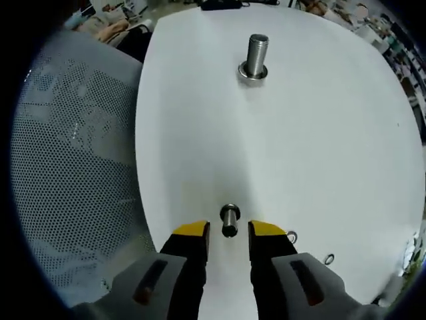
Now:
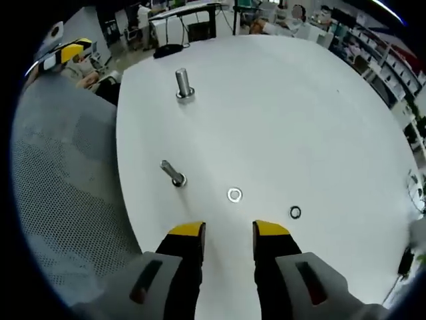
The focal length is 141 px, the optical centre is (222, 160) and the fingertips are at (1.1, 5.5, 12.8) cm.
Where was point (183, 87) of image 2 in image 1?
[254, 61]
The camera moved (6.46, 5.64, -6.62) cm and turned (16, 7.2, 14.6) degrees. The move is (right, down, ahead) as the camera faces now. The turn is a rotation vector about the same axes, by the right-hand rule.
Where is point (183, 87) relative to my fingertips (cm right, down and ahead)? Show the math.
Same point in image 1: (254, 61)
Lens distortion: too large to triangulate
Depth by eye ≈ 22.0 cm
Right of the camera ≈ -7.0 cm
Down from the camera ≈ -13.0 cm
From the fingertips = (right, down, depth) − fingertips = (-7.0, -13.0, 22.0) − (1.1, 5.5, 12.8) = (-8.1, -18.5, 9.2) cm
Between the fingers? no
